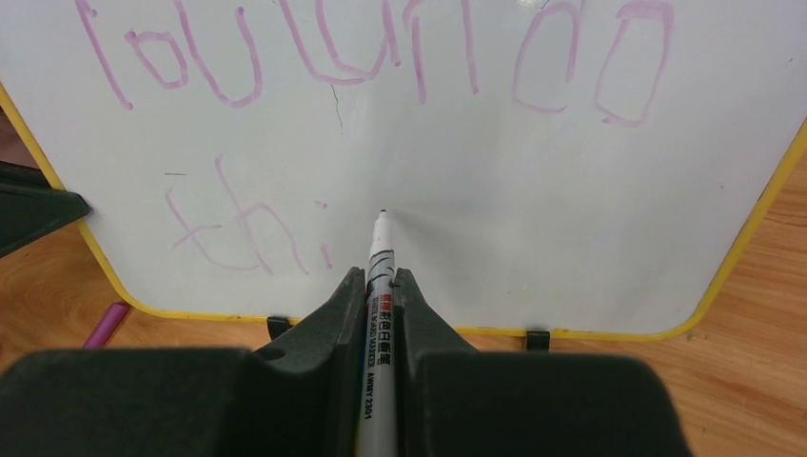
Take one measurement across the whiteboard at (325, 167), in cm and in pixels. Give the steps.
Physical size ≈ 33.0 cm
Edges: (52, 167), (776, 167)
Size in the image = 776 - 52 = 724 px
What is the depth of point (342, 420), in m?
0.080
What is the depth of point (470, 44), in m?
0.152
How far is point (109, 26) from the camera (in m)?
0.166
